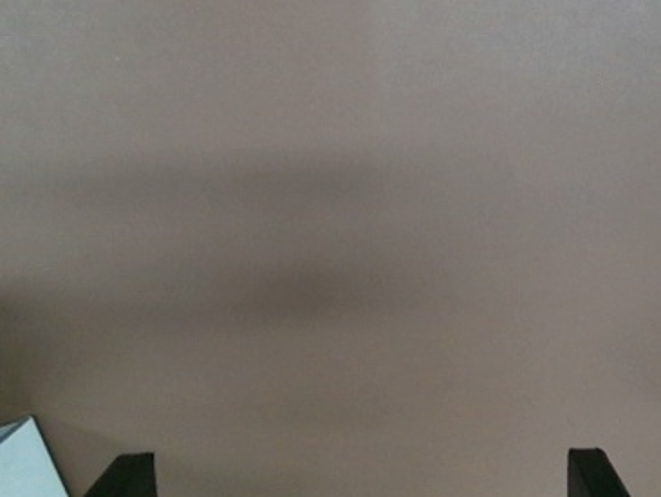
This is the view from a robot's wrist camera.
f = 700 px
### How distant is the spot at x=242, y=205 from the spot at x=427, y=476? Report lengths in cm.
about 27.6 centimetres

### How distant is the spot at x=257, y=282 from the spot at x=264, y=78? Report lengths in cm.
about 16.3 centimetres

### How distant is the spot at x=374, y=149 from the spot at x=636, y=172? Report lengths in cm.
about 20.1 centimetres

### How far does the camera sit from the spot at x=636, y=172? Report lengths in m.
about 0.507 metres

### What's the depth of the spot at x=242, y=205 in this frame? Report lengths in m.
about 0.565 metres

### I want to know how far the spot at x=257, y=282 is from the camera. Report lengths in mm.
about 580 millimetres

